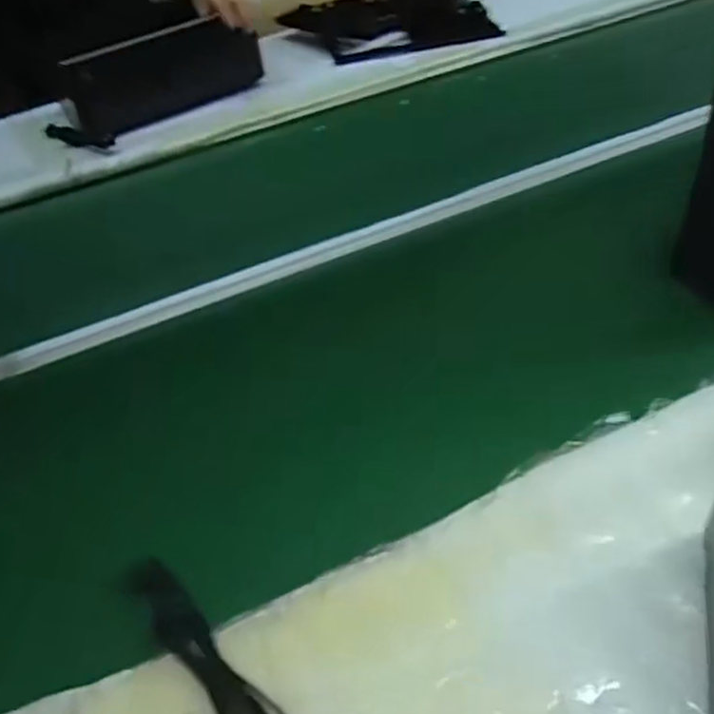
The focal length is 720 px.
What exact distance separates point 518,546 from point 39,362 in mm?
598

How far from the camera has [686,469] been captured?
0.605 meters

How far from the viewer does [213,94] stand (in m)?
1.312

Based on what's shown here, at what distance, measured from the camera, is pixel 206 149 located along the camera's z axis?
1163 mm

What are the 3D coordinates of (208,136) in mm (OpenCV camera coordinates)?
(-247, -368, 1202)

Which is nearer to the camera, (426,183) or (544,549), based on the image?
(544,549)

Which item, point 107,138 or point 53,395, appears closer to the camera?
point 53,395

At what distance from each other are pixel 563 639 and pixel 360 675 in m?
0.145

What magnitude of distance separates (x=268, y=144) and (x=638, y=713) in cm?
99.4

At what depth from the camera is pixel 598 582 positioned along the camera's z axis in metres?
0.540

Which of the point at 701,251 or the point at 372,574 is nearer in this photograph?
the point at 372,574

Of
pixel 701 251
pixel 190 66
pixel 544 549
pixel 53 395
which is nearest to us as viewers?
pixel 544 549

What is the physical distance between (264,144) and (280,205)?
0.106m

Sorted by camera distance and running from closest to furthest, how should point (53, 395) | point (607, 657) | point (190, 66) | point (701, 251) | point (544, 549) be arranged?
point (607, 657) < point (544, 549) < point (701, 251) < point (53, 395) < point (190, 66)

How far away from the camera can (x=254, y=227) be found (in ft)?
4.019

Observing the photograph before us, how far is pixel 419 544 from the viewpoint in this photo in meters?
0.575

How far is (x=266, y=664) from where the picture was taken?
511 mm

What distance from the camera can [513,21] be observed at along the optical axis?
146.1 cm

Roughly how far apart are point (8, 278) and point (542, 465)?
1.087m

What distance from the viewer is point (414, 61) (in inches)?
56.08

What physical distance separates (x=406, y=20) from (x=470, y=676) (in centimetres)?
140.7

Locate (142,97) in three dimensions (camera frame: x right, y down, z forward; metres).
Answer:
(-0.369, -0.446, 1.238)

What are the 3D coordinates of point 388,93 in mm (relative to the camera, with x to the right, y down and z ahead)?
(55, -464, 1269)
